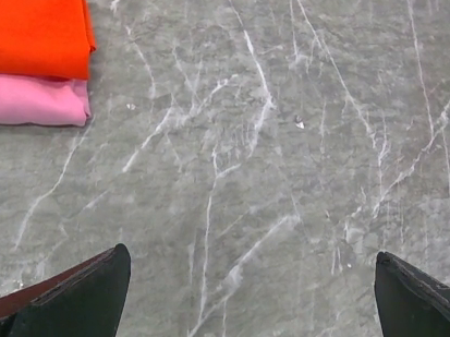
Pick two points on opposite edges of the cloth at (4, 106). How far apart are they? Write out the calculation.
Actual span ≈ 3.6 cm
Edge pixels: (4, 75), (4, 123)
Apparent span = 123 − 75 = 48 px
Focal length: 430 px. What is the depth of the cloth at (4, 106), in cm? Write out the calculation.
Distance = focal length × actual span / apparent span = 430 × 3.6 / 48 = 32.2 cm
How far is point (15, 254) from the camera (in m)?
0.308
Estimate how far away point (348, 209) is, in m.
0.447
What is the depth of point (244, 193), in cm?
40.4
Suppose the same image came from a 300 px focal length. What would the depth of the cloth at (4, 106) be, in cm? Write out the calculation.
Distance = focal length × actual span / apparent span = 300 × 3.6 / 48 = 22.5 cm
